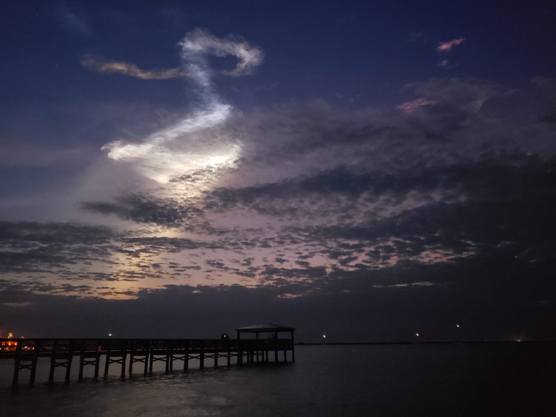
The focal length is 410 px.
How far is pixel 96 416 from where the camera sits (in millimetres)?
19888

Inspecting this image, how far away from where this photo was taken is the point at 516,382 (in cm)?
3970

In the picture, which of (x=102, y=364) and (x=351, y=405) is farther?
(x=102, y=364)

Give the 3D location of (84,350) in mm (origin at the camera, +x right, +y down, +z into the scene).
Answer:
(-16980, 12551, 35700)

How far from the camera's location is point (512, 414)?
77.4 ft

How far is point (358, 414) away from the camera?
76.1ft

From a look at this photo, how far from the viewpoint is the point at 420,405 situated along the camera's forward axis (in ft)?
84.6

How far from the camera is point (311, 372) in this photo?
52572 millimetres

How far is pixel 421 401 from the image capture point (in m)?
27.4

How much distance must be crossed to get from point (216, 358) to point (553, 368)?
1938 inches

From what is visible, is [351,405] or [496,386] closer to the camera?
[351,405]

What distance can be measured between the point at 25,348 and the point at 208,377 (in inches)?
643

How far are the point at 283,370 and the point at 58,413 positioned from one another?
3744cm

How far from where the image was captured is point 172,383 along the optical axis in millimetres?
34735

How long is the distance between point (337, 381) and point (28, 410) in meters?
29.1

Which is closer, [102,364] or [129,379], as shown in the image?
[129,379]

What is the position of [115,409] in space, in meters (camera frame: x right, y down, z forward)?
(-8.70, 10.83, 21.78)

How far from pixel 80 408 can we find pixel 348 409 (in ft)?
50.2

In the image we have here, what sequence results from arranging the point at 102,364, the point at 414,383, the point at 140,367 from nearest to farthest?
1. the point at 414,383
2. the point at 140,367
3. the point at 102,364

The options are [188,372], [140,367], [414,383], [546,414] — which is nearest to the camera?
[546,414]

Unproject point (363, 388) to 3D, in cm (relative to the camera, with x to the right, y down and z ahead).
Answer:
(757, 1591, 3586)

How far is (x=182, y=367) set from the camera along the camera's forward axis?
204ft

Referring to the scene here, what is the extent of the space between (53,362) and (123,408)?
15.6m
